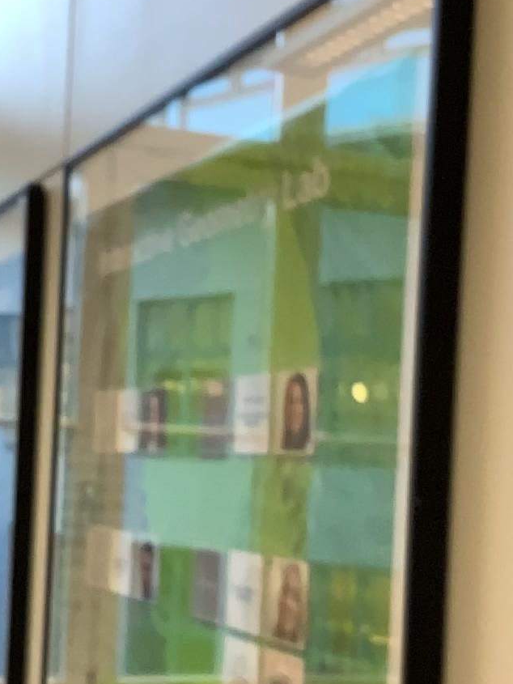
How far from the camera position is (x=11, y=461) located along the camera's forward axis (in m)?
1.94

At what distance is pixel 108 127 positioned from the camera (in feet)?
5.69

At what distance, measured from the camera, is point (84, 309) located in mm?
1714

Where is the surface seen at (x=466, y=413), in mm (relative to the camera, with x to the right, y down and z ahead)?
(154, 53, 984)

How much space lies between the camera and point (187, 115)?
1448 mm

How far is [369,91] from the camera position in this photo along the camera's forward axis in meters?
1.09

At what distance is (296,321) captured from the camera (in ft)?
3.91

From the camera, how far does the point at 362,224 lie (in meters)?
1.09

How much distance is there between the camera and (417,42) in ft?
3.43

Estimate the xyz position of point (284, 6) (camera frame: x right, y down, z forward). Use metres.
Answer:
(0.03, -0.32, 1.28)

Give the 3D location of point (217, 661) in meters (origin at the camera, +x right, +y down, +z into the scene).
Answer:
(-0.04, 0.31, 1.27)

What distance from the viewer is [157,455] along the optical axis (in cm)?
144
